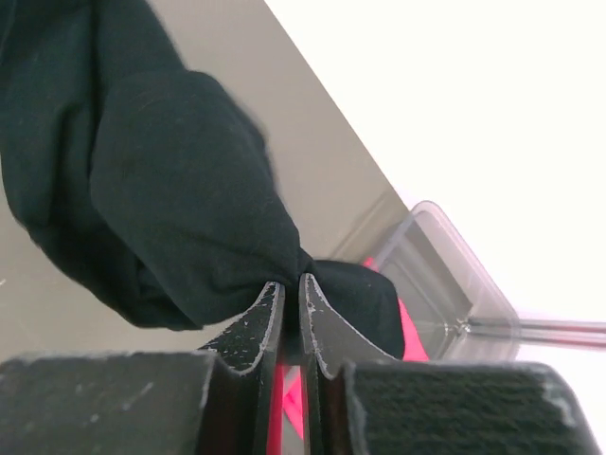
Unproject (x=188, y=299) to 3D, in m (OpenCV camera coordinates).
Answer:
(-0.048, 0.029, 0.155)

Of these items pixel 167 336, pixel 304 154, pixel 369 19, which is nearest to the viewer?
pixel 167 336

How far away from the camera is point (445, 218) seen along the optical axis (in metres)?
0.579

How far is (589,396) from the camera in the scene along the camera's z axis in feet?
1.632

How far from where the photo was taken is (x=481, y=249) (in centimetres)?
61.3

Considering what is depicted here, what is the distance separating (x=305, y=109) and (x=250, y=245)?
483mm

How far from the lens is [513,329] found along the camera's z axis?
0.634m

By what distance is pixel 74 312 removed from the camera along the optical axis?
1.282 ft

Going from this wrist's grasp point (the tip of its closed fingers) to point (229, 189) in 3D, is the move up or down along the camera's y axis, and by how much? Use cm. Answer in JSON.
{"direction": "up", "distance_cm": 3.7}

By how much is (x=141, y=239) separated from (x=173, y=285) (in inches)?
1.02

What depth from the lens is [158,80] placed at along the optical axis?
173 mm

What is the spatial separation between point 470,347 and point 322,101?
19.83 inches

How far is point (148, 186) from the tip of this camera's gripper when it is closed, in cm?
7.6

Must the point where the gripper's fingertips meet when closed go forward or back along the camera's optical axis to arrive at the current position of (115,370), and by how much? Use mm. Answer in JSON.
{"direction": "back", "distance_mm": 116}

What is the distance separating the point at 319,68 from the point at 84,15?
45.6 centimetres

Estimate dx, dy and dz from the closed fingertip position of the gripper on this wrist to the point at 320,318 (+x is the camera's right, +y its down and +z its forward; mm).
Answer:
(8, 3, -52)

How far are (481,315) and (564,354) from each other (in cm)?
14.3

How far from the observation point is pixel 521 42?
400mm

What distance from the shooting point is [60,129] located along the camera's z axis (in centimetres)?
19.2

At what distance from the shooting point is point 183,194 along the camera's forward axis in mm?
156

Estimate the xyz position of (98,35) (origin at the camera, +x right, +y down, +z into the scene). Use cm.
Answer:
(-11.0, -10.4, 19.6)

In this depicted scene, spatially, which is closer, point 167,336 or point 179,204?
point 179,204

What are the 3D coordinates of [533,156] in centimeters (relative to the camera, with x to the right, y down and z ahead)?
(29.3, -9.4, 46.6)

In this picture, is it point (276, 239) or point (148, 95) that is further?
point (148, 95)

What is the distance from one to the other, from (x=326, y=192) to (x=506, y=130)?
258 millimetres

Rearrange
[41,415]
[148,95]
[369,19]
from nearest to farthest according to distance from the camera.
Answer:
[41,415] → [148,95] → [369,19]

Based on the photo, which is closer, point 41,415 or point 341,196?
point 41,415
